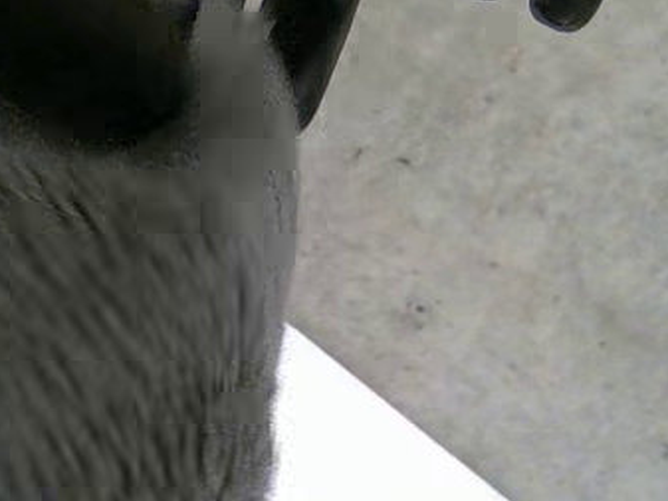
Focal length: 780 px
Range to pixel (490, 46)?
~23.7 inches

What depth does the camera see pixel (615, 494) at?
~23.8 inches

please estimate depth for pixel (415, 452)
~23.6 inches

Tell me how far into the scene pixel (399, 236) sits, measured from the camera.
~25.0 inches

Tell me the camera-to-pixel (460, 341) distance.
~24.7 inches

